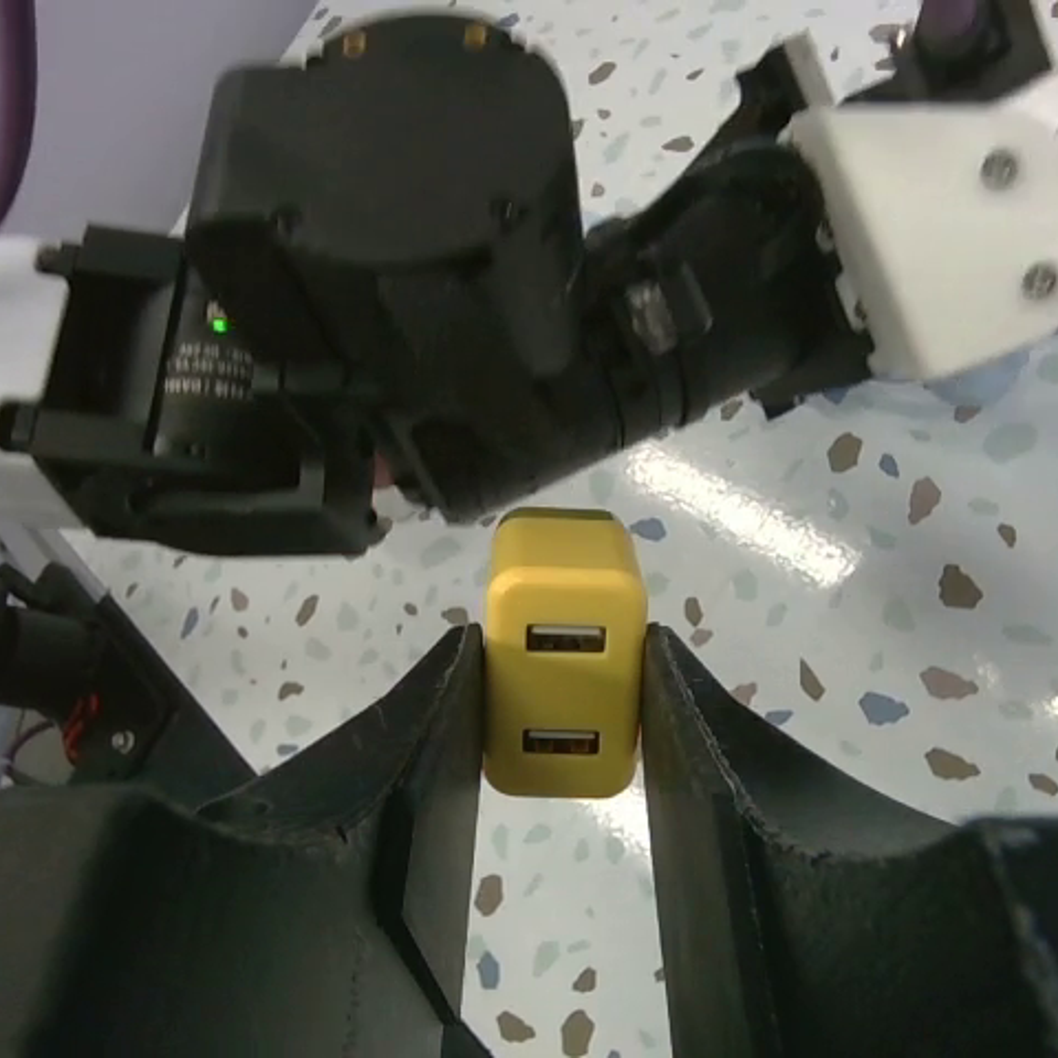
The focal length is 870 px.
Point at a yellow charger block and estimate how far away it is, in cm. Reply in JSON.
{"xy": [565, 600], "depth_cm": 13.4}
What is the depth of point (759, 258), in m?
0.204
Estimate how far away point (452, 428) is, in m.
0.200
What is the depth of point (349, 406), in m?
0.191
